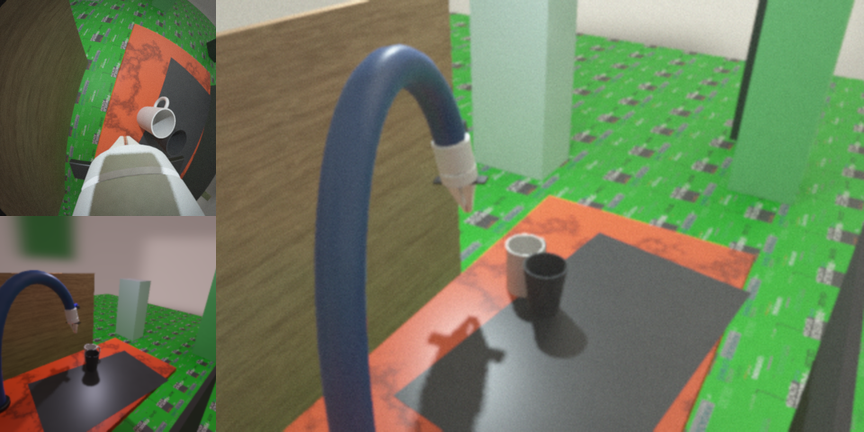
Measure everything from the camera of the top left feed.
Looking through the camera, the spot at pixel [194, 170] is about 383 mm away.
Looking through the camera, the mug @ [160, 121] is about 279 mm away.
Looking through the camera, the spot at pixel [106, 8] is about 897 mm away.
